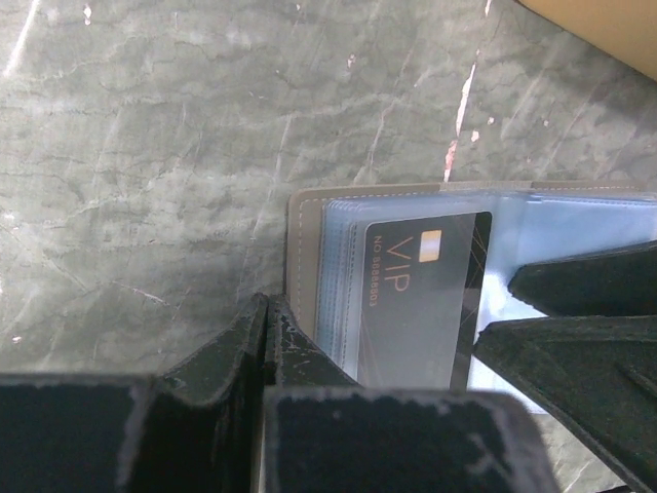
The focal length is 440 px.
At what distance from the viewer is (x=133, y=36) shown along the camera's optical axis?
113 millimetres

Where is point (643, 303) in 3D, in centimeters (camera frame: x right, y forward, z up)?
(10.8, 16.2, -2.0)

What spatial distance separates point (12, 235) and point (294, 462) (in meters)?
0.118

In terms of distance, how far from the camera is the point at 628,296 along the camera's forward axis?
0.534 ft

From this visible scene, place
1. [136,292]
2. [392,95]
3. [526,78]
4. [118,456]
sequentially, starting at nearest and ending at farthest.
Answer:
[118,456] → [136,292] → [392,95] → [526,78]

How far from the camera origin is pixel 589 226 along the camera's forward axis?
17.9cm

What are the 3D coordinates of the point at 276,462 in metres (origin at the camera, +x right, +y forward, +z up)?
(-0.004, 0.031, -0.015)

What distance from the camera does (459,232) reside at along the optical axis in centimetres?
16.3

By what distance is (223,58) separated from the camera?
0.408 ft

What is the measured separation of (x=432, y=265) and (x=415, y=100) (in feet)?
0.190

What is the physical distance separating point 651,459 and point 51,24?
0.607 feet

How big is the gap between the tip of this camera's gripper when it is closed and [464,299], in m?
0.075

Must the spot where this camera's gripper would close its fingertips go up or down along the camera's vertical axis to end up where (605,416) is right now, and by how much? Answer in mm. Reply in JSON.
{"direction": "down", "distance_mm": 26}

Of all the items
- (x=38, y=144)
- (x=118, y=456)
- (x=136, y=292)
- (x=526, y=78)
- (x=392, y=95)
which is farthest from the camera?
(x=526, y=78)

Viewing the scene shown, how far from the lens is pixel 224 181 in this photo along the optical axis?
0.134 m

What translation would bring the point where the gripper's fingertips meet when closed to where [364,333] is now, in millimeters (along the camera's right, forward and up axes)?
(33, 8, -12)

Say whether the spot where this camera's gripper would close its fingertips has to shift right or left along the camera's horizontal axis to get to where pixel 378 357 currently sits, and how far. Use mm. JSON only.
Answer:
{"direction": "right", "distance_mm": 38}

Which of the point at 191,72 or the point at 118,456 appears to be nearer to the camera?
the point at 118,456

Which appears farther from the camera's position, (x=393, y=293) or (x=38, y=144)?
(x=393, y=293)

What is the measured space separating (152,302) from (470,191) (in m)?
0.123

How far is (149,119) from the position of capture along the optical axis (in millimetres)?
120

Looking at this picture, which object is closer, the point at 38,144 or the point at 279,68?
the point at 38,144

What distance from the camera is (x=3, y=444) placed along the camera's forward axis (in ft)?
0.096

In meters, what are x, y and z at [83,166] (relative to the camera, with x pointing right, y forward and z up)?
(-0.067, 0.116, 0.022)

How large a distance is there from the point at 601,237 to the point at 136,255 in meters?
0.170

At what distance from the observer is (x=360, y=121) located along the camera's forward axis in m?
0.149
